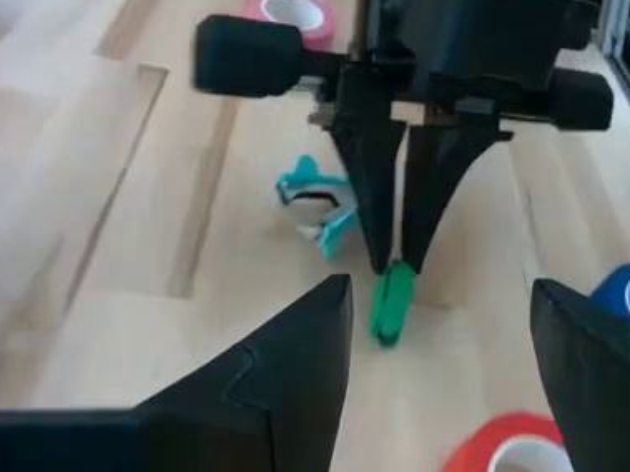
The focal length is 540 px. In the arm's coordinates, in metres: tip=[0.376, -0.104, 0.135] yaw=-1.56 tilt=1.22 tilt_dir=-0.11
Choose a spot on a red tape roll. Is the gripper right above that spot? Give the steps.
Red tape roll: pixel (524, 459)
Where the gripper would land: below the image
Offset right in the image: about 0.078 m
Offset up in the image: about 0.023 m
Image right, in the arm's axes = (cos(yaw), sin(yaw)) = (cos(-1.56), sin(-1.56)) = (0.011, -1.000)
Image up, in the arm's axes = (-sin(yaw), cos(yaw)) = (1.000, 0.011)
Move = offset right * image right + offset up * image up = 0.078 * (0.011, -1.000) + 0.023 * (1.000, 0.011) = (0.024, -0.078) m
New position = tip + move = (0.376, -0.104) + (0.024, -0.078) = (0.400, -0.182) m
Distance to move = sqrt(0.024^2 + (-0.078)^2) = 0.082 m
Lined up (within 0.02 m)? 0.082 >= 0.02, so no
